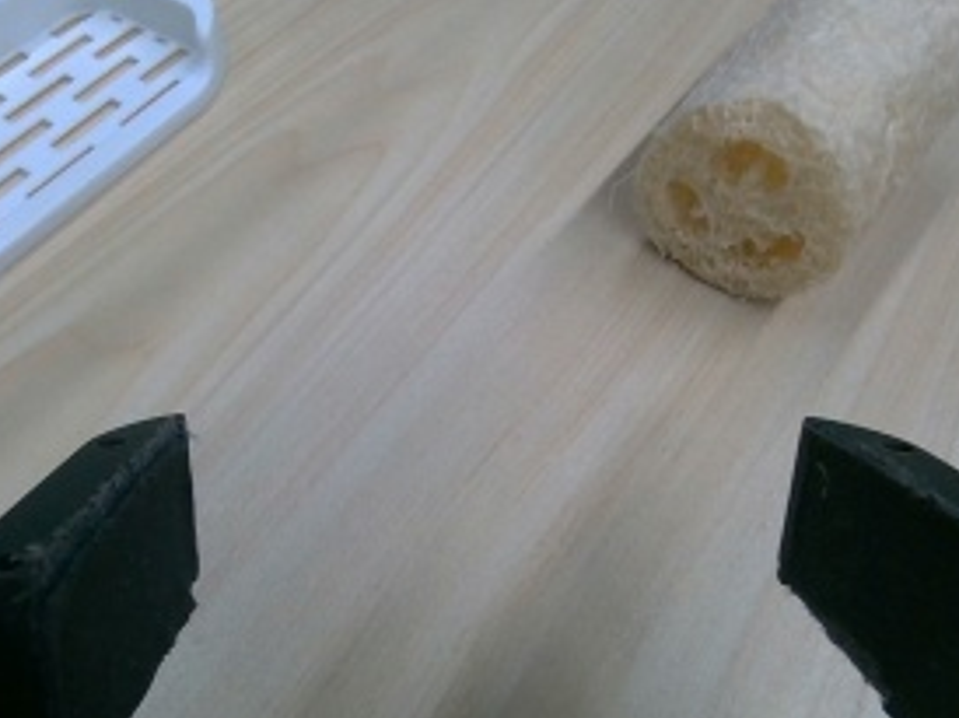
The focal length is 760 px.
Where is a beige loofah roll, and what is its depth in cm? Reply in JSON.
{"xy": [796, 134], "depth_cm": 14.1}
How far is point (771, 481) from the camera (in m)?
0.156
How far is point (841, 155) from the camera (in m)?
0.140
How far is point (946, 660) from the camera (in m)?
0.072
